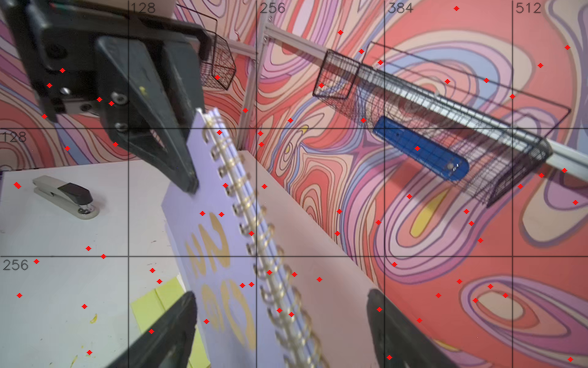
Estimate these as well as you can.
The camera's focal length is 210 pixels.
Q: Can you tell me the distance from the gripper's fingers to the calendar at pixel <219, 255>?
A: 51 mm
